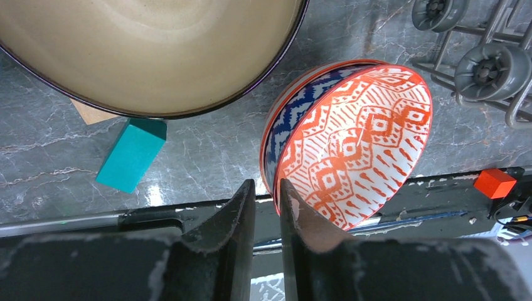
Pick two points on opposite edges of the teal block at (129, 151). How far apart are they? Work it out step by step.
Actual size ~ 2.5 cm
Edge pixels: (115, 143), (151, 163)
Size in pixels = sqrt((151 - 115)**2 + (163 - 143)**2) = 41 px
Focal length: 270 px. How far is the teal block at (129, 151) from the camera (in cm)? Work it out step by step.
Distance = focal length * actual size / size in pixels = 270 * 2.5 / 41 = 16.5 cm
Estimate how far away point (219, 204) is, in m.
0.248
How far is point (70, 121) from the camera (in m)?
0.179
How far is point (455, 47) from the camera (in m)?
0.230
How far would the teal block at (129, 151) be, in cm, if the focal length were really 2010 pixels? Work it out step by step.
Distance = focal length * actual size / size in pixels = 2010 * 2.5 / 41 = 122.6 cm
